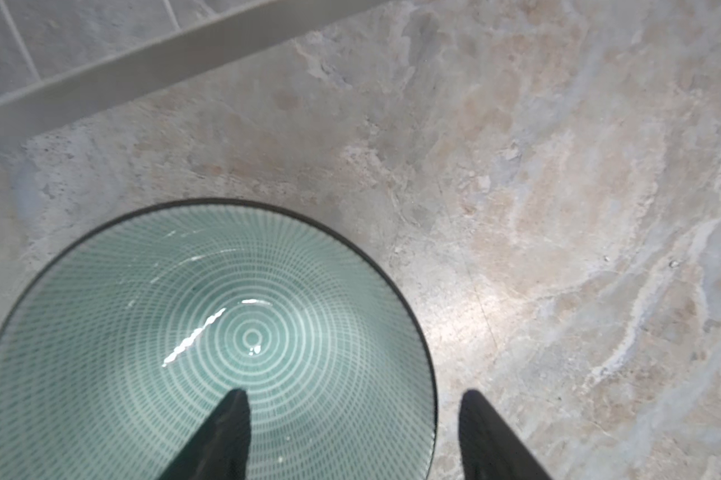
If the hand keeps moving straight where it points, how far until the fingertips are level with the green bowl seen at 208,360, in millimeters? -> 40 mm
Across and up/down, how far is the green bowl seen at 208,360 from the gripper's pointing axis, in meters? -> Left 0.055 m, then down 0.028 m
